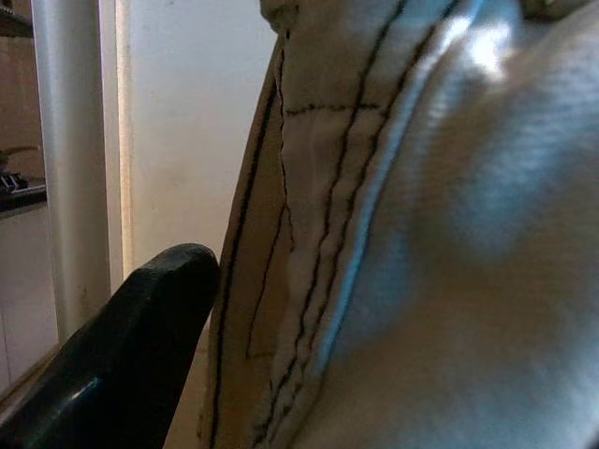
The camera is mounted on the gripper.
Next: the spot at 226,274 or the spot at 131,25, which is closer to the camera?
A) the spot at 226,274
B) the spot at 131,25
A
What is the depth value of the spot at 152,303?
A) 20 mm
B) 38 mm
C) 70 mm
C
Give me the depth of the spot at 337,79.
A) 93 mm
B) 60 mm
B
